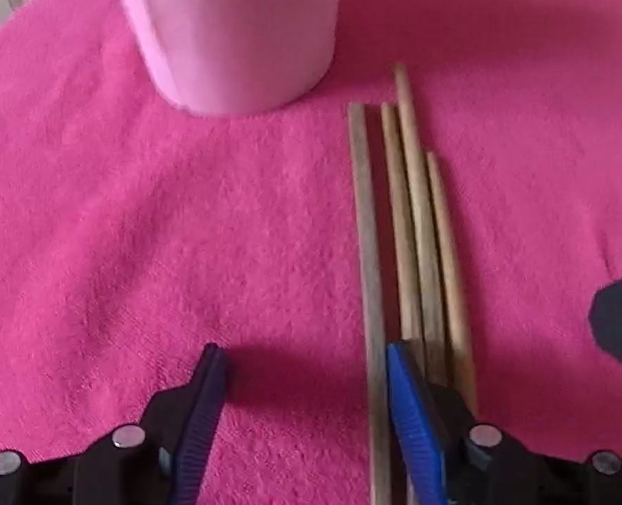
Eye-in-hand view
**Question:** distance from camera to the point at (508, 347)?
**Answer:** 12.4 centimetres

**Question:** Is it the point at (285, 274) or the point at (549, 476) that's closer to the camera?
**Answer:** the point at (549, 476)

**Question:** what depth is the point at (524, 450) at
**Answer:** 7.2 centimetres

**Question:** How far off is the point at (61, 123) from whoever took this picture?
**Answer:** 15.3 centimetres

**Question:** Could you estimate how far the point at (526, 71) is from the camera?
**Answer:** 16.8 centimetres

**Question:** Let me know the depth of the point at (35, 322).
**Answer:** 12.3 centimetres

